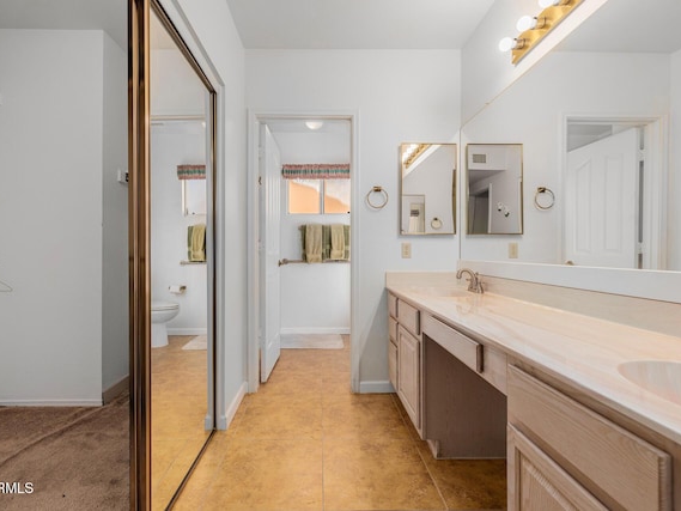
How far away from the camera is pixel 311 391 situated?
8.59 feet

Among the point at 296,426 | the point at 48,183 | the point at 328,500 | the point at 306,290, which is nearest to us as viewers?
the point at 48,183

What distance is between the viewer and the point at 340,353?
3.55m

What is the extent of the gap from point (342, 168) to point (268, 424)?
9.71 feet

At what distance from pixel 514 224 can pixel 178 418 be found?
6.37 feet

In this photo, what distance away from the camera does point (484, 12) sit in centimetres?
222

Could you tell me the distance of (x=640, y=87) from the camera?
1.18 metres

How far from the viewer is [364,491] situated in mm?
1548

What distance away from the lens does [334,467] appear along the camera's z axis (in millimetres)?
1716

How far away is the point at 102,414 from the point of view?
1.08m

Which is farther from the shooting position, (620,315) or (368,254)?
(368,254)

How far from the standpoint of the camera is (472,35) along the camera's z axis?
243 cm

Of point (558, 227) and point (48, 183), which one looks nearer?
point (48, 183)

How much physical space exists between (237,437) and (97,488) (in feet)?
2.66

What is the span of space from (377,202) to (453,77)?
1.05 m

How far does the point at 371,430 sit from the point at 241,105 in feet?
7.29

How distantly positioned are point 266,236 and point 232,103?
0.97 meters

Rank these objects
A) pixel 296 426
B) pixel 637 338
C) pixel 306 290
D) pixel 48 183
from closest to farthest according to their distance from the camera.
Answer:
pixel 48 183
pixel 637 338
pixel 296 426
pixel 306 290

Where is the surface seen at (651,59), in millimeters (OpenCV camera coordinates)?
(959, -606, 1147)

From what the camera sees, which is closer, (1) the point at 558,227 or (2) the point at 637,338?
(2) the point at 637,338

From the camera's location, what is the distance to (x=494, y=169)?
2246 millimetres

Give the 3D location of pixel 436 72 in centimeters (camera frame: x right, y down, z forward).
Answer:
(68, -131, 262)

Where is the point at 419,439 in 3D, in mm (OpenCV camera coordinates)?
(427, 1002, 1986)
